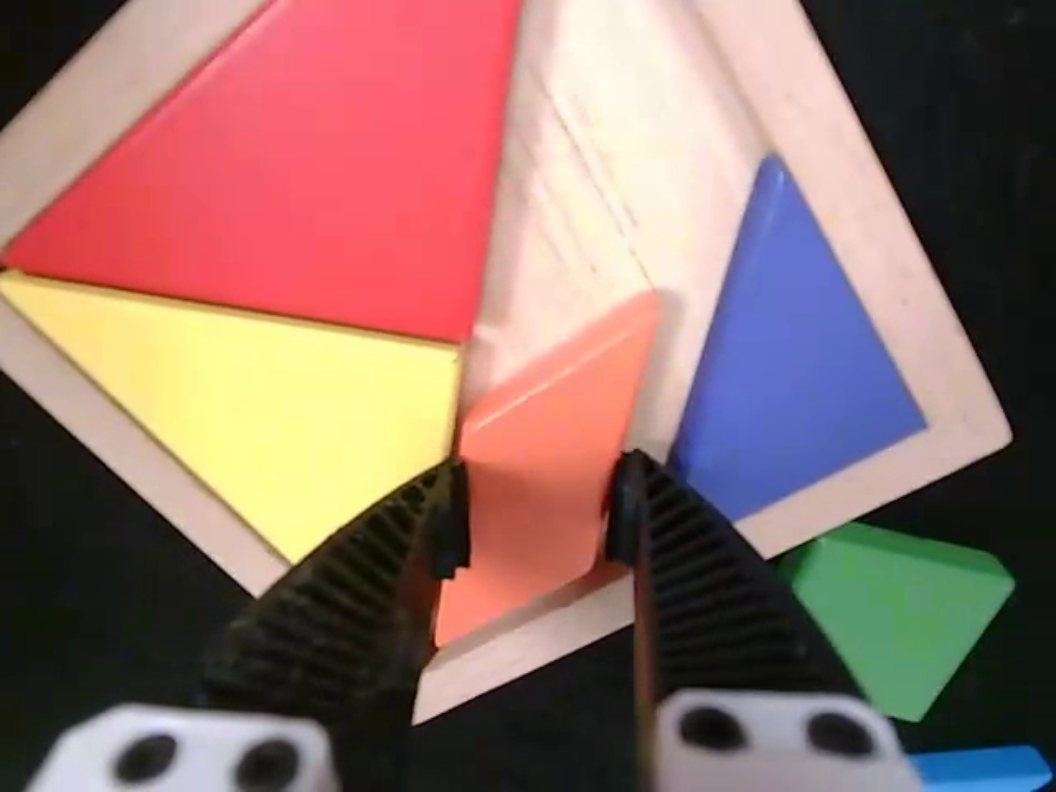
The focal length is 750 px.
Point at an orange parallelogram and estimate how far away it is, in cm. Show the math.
Pixel: (553, 429)
Edge pixels: (459, 447), (606, 485)
Apparent span = √((606 − 459)² + (485 − 447)²) = 152 px
Physical span ≈ 2.5 cm
Distance from the camera = focal length × physical span ÷ apparent span = 750 × 2.5 ÷ 152 = 12.3 cm
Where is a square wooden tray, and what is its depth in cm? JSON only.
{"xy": [875, 248], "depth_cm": 10.3}
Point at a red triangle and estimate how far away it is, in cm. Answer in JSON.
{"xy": [315, 157], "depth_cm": 9.9}
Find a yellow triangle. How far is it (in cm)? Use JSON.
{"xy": [273, 405], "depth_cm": 11.6}
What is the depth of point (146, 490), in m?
0.125
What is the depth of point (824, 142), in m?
0.097
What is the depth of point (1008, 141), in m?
0.102
